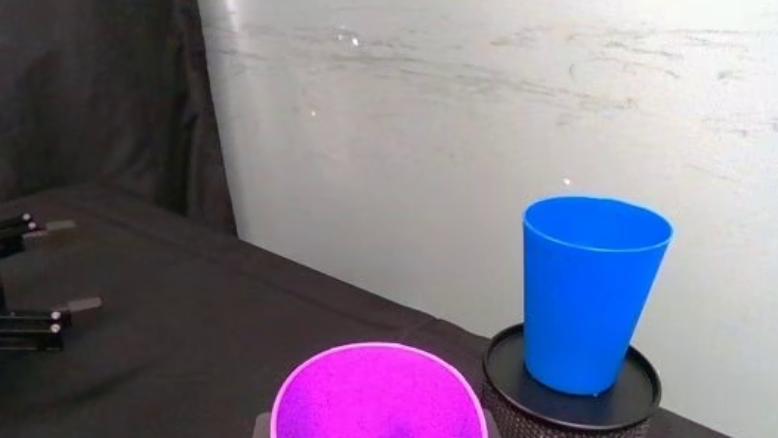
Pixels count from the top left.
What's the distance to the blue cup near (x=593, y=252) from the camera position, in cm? 23.9 centimeters
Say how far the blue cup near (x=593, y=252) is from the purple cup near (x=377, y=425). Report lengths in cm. 12.9 centimeters
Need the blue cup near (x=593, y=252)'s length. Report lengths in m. 0.095 meters
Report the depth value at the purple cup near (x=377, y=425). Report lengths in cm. 16.5 centimeters
